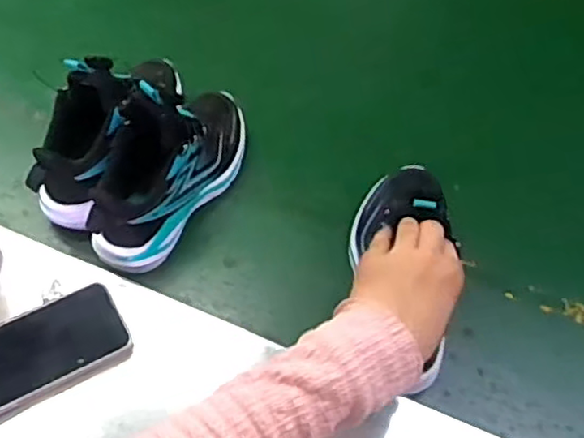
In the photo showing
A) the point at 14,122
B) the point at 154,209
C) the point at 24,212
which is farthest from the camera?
the point at 14,122

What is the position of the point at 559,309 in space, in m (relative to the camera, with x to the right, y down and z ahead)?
(0.244, 0.086, 0.631)

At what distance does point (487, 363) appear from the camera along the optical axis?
0.594m

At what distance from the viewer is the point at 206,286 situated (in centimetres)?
62.9

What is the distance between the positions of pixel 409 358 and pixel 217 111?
372 millimetres

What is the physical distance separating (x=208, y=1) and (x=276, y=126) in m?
0.270

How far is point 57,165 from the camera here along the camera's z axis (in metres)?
0.593

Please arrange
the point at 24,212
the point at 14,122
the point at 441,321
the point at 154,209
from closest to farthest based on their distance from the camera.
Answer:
the point at 441,321 < the point at 154,209 < the point at 24,212 < the point at 14,122

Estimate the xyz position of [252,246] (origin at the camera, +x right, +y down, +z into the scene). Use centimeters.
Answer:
(-4.1, 3.0, 66.6)

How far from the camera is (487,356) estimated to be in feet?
1.958

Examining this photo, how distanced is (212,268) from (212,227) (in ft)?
0.159

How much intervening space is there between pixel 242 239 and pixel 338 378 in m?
0.288

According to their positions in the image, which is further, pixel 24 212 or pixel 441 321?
pixel 24 212

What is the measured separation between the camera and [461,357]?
596 millimetres

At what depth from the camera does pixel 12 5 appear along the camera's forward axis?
2.858 ft

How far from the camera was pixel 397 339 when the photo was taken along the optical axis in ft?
1.401

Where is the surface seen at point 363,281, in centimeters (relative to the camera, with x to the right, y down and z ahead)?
(5.0, 4.6, 47.3)

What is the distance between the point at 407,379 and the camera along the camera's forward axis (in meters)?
0.428

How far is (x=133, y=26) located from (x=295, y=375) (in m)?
0.632

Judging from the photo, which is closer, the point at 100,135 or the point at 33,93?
the point at 100,135

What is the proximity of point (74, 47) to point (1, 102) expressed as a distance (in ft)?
0.408

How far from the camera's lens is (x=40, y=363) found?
1.726 ft

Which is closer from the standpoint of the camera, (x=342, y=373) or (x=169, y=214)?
(x=342, y=373)
